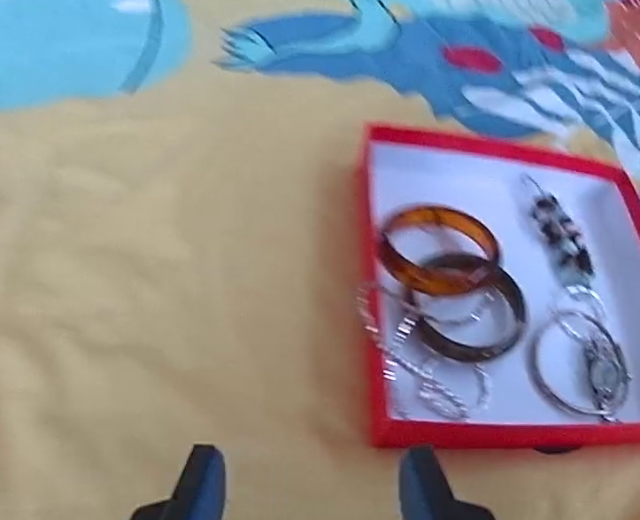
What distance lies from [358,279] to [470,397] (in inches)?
3.64

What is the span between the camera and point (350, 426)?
25.7 cm

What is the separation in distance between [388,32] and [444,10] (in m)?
0.11

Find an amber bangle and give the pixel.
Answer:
(392,263)

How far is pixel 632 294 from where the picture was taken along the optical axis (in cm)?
33.1

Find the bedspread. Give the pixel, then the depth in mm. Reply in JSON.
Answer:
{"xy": [56, 297], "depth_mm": 287}

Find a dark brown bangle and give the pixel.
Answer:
[463,352]

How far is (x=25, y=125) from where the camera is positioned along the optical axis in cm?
36.9

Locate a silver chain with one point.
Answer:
[436, 399]

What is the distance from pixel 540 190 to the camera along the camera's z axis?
380mm

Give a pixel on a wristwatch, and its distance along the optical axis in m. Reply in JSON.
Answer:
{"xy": [605, 376], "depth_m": 0.288}

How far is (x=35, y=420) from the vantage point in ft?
0.78

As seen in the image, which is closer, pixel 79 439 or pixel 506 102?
pixel 79 439

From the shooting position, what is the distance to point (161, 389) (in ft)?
0.86

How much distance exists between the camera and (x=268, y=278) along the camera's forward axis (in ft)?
1.01

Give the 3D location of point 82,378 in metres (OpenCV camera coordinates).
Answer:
(-0.123, 0.059, 0.258)

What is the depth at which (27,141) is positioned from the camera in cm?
35.8

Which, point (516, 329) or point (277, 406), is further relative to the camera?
point (516, 329)

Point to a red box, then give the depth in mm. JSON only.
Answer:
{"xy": [498, 434], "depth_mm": 238}

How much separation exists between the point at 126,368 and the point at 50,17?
42.8cm

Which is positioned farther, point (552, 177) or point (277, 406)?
point (552, 177)

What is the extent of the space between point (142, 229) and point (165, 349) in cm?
8.5

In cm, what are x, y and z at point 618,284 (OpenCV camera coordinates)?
(20.8, 1.3, 33.9)
